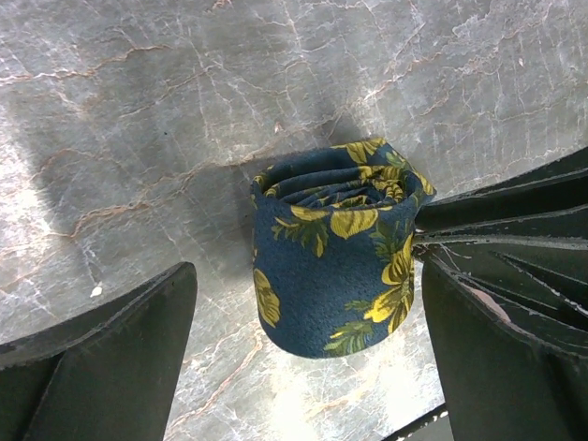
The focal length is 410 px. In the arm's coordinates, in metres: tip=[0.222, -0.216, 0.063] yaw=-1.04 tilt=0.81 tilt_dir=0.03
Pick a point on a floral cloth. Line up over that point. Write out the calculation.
Floral cloth: at (327, 267)
Where the gripper would land: (307, 269)
Error right in the picture ≈ 0.001 m
Error up in the picture ≈ 0.004 m
Picture right, in the arm's axes = (cos(yaw), sin(yaw)) = (cos(-1.04), sin(-1.04)) = (0.506, -0.862)
Picture up, in the arm's axes = (-sin(yaw), cos(yaw)) = (0.862, 0.506)
Move = error right * picture right + error up * picture up = 0.001 * (0.506, -0.862) + 0.004 * (0.862, 0.506) = (0.004, 0.001) m
Goal = tip + move = (0.222, -0.216) + (0.004, 0.001) = (0.226, -0.215) m
Length of the move = sqrt(0.004^2 + 0.001^2) = 0.004 m
Already lined up (within 0.02 m)? 0.004 < 0.02, so yes
